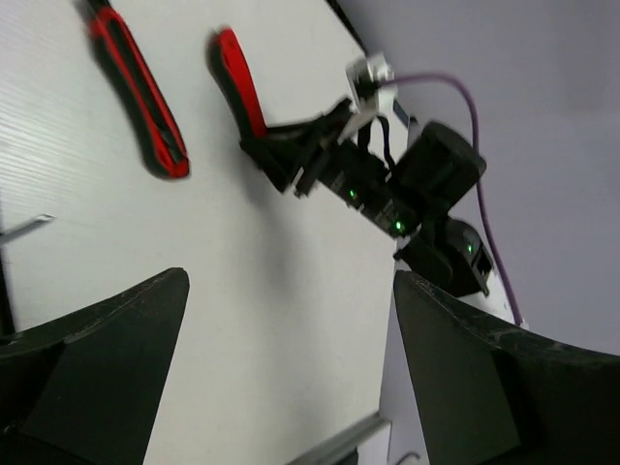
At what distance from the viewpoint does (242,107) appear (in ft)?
1.392

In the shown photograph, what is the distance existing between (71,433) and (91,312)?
2.9cm

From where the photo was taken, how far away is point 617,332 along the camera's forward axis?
0.712 metres

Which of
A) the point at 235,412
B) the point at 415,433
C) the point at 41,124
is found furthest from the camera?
the point at 415,433

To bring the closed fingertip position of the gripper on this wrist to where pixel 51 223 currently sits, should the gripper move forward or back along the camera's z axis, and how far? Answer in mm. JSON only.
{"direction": "forward", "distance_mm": 132}

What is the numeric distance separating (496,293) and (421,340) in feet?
1.029

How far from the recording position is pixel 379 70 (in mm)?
339

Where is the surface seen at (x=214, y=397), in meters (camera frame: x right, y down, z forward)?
(-0.101, 0.184, 0.432)

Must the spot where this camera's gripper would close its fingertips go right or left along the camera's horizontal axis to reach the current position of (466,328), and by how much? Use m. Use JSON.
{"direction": "right", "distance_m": 0.043}

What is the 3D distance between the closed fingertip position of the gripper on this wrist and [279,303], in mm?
384

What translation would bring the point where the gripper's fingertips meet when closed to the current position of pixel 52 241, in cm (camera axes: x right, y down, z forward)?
(-18.2, -1.3, 13.3)

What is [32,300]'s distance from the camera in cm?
27.4

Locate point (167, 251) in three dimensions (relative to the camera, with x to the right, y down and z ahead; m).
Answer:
(-0.132, 0.015, 0.368)

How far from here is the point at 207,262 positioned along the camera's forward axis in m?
0.413

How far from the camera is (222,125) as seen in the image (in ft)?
1.371

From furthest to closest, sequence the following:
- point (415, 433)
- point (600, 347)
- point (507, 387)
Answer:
point (415, 433), point (600, 347), point (507, 387)

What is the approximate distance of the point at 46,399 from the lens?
0.070m

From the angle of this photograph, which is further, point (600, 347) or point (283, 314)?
point (600, 347)

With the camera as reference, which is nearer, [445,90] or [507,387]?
[507,387]

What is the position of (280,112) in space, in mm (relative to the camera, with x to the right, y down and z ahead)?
(-30, -163, 502)

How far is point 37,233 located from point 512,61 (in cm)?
77.9

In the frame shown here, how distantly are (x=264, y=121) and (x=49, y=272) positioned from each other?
27.2 cm

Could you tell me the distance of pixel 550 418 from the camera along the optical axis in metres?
0.057

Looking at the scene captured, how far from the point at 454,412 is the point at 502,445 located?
19 millimetres

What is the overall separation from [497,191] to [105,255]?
0.823m

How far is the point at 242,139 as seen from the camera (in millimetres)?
431

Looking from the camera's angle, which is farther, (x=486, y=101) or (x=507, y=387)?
(x=486, y=101)
